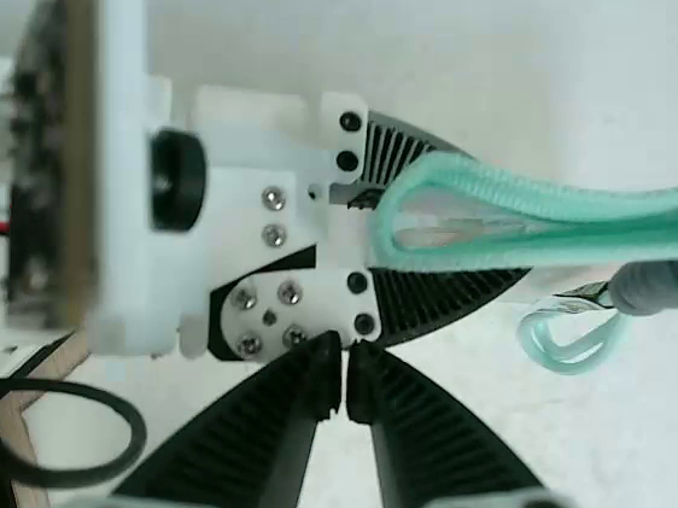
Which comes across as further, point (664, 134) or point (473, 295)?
point (664, 134)

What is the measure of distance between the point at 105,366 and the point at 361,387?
210 millimetres

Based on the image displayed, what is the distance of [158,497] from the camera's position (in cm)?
8.1

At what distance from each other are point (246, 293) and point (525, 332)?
0.234 metres

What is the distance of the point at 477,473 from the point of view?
0.287 ft

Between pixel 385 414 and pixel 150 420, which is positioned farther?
pixel 150 420

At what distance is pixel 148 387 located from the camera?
0.964 ft

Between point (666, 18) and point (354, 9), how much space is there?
0.229 metres

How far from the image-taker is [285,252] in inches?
6.39

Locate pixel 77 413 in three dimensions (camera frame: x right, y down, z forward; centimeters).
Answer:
(-13.4, 8.2, 28.5)

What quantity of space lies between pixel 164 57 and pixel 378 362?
247 millimetres

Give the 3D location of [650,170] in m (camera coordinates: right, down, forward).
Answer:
(0.213, -0.057, 0.373)

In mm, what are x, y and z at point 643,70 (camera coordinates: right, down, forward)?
(211, -127, 377)

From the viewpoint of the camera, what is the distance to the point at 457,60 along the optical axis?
0.346 m

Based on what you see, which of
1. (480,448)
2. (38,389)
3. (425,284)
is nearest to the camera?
(480,448)

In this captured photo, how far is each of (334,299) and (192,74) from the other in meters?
0.199

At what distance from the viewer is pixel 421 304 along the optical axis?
0.178 meters

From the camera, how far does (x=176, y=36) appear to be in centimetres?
30.7

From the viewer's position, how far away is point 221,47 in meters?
0.312

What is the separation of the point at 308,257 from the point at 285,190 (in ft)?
0.070

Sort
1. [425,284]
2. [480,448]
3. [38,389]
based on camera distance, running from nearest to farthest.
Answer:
[480,448], [425,284], [38,389]

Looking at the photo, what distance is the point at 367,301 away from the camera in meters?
0.168

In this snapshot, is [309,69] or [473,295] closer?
[473,295]
